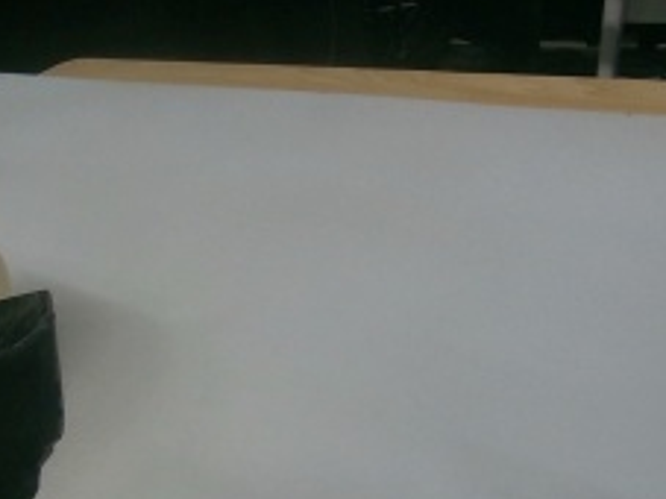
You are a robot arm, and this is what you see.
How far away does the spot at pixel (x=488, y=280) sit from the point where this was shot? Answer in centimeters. 26.8 cm or so.
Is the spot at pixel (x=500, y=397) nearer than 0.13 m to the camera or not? no
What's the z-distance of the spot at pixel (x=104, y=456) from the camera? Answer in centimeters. Approximately 21.8 cm.
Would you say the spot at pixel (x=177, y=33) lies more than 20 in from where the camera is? yes
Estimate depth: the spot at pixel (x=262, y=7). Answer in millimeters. Maybe 1536 mm.
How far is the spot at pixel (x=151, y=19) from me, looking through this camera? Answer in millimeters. It's about 1435 mm away.
